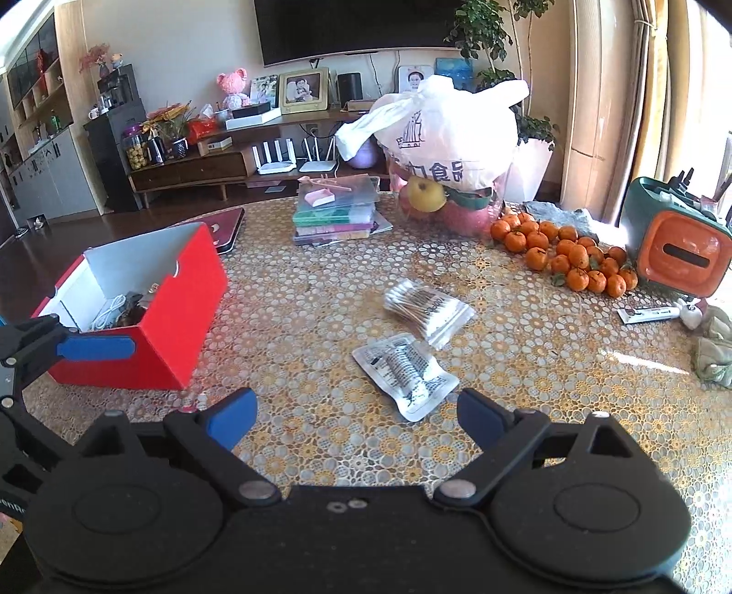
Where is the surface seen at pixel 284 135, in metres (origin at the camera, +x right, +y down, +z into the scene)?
(-0.452, -1.073, 1.835)

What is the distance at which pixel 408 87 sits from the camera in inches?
62.01

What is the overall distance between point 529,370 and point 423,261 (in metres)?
0.235

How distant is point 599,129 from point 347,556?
1699 millimetres

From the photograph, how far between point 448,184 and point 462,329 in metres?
0.225

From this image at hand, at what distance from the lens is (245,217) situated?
68.3 cm

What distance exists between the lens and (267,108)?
1.691 metres

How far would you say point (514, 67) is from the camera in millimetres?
1195

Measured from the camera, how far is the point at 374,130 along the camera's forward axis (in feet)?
1.387

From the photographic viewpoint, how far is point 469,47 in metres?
1.165

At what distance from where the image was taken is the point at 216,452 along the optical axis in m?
0.068

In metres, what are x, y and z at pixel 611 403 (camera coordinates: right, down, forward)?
(0.271, 0.097, 0.283)

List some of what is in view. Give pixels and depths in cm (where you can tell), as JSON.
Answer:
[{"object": "red box", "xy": [160, 311], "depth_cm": 32.3}, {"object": "silver printed sachet", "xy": [405, 374], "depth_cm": 32.8}, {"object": "tube", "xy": [647, 314], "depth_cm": 35.2}, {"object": "laptop", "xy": [226, 228], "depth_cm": 61.2}, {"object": "crumpled cloth", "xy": [714, 347]}]

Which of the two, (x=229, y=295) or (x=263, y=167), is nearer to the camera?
(x=229, y=295)

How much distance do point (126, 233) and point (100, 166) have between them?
0.816 meters

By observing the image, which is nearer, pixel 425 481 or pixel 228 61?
pixel 425 481

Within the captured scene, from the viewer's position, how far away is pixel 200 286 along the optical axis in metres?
0.417

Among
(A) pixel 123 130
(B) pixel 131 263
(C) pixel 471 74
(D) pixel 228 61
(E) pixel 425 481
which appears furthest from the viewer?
(A) pixel 123 130
